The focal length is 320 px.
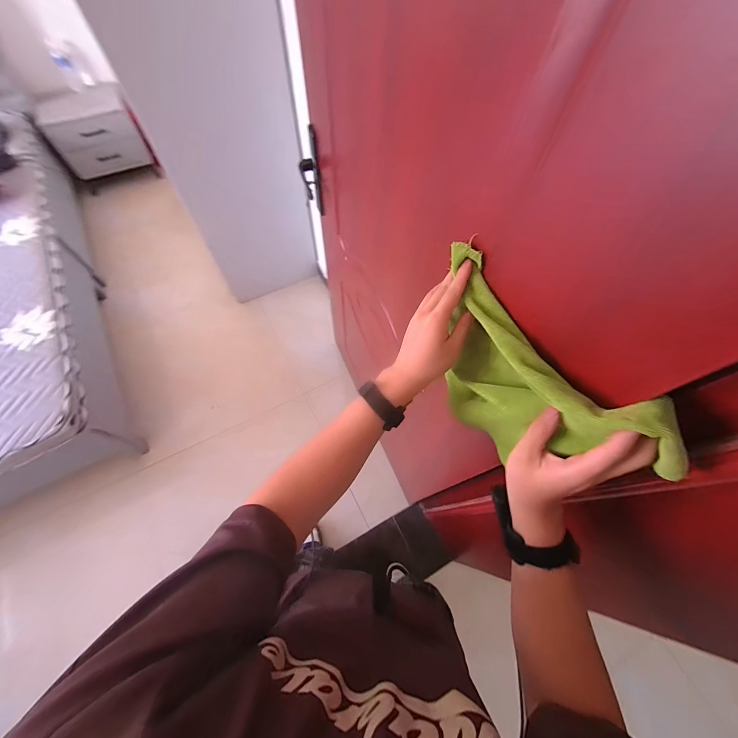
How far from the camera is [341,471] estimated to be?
382 millimetres

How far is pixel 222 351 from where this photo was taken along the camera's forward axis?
1781 mm

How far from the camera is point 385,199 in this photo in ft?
1.756

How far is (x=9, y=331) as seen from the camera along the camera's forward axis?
4.122ft

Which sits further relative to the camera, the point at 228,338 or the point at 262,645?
the point at 228,338

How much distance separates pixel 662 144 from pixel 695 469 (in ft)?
0.871

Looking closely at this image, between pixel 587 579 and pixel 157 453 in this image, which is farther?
pixel 157 453

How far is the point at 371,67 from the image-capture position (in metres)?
0.444

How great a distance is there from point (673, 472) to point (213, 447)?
1.807m

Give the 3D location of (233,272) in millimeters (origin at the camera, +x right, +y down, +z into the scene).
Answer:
(-734, -525, 1731)

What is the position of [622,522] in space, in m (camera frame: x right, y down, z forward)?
(0.403, 0.244, 0.507)

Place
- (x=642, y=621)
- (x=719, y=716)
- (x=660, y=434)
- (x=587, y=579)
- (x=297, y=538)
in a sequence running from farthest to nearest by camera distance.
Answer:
1. (x=719, y=716)
2. (x=587, y=579)
3. (x=642, y=621)
4. (x=297, y=538)
5. (x=660, y=434)

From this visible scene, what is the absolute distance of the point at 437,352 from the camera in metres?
0.374

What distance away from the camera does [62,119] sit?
6.134 ft

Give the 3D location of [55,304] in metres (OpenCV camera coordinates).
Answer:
(-1.284, -0.263, 1.306)

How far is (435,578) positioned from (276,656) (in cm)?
125.1

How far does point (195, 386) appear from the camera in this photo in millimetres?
1675

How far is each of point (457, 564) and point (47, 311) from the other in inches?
76.91

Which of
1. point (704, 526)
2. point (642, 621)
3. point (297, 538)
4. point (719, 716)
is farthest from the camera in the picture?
point (719, 716)

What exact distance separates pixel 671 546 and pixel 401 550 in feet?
3.507

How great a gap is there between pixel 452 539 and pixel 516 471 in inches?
46.20

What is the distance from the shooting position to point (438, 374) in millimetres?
383

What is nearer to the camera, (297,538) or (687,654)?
(297,538)
